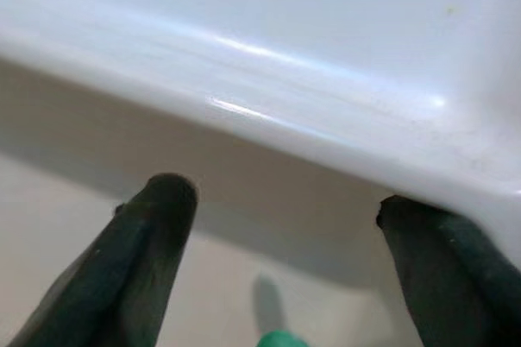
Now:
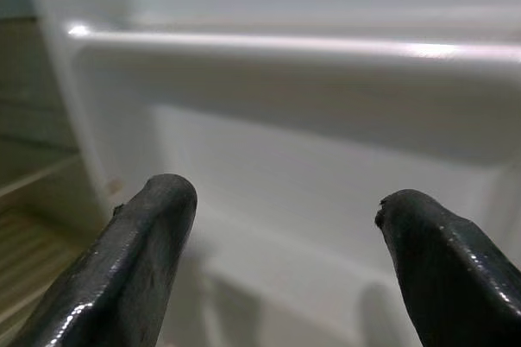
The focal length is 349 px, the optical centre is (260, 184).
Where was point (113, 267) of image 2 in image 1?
on the gripper
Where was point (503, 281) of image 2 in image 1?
on the gripper
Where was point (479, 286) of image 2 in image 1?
on the gripper
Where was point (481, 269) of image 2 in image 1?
on the gripper
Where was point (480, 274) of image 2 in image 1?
on the gripper
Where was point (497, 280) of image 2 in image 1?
on the gripper
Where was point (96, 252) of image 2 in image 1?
on the gripper
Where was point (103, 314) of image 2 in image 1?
on the gripper
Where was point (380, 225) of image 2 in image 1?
on the gripper
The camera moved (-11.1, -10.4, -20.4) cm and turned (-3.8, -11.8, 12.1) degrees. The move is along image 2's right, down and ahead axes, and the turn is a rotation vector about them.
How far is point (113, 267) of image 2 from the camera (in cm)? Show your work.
Match in image 1: it moves with the camera, so can't triangulate
Depth by eye ≈ 6.0 cm
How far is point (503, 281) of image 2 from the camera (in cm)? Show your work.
Match in image 1: it moves with the camera, so can't triangulate
Depth by eye ≈ 6.0 cm
